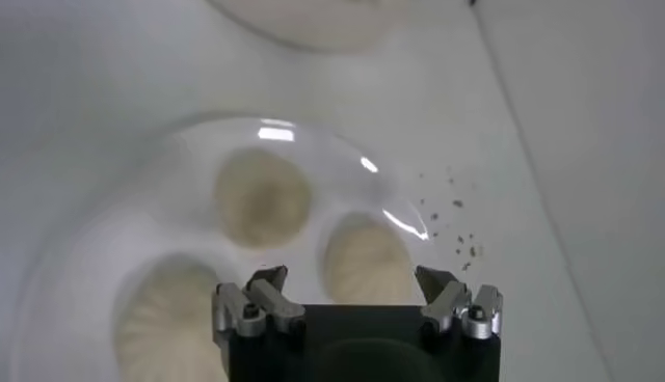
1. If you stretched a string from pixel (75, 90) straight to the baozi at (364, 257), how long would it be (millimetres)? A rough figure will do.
Best guess: 265 mm.
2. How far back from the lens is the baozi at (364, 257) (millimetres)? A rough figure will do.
304 mm from the camera.
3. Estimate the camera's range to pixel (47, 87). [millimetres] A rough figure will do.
Its depth is about 250 mm.
